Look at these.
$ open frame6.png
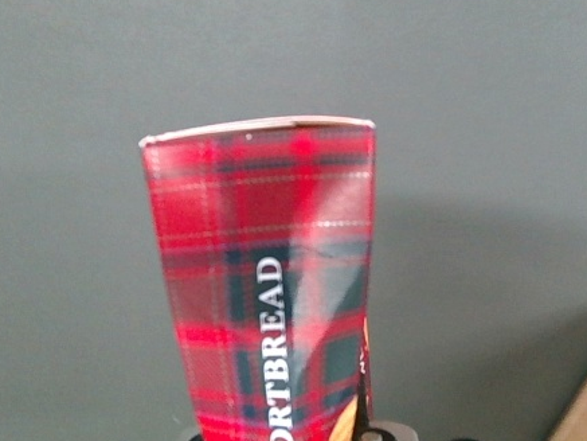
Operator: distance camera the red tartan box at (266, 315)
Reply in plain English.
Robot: Relative to the camera, the red tartan box at (266, 315) sits at a depth of 9.4 cm.
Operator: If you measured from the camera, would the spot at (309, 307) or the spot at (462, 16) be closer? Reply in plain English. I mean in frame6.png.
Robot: Weighing the spot at (309, 307) against the spot at (462, 16) for camera distance, the nearer is the spot at (309, 307).
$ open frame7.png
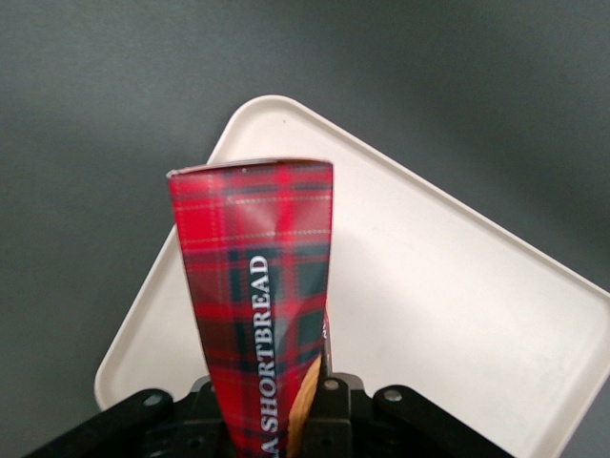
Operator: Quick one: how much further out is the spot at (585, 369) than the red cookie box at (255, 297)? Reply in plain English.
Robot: From the viewpoint, the spot at (585, 369) is farther than the red cookie box at (255, 297) by approximately 23.1 cm.
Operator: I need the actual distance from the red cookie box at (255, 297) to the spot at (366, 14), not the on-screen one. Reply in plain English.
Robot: The 3D distance between the red cookie box at (255, 297) and the spot at (366, 14) comes to 25.3 cm.
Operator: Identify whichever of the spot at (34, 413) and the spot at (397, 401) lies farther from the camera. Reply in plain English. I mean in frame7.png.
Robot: Measured from the camera, the farther of the spot at (34, 413) and the spot at (397, 401) is the spot at (34, 413).
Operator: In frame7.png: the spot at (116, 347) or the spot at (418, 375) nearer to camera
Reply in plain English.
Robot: From the camera's viewpoint, the closer of the spot at (116, 347) and the spot at (418, 375) is the spot at (116, 347).
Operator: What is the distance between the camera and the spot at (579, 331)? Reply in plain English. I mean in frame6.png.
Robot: The range from the camera to the spot at (579, 331) is 51.8 cm.
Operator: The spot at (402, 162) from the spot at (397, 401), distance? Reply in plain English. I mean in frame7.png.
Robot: The distance from the spot at (402, 162) to the spot at (397, 401) is 21.1 cm.
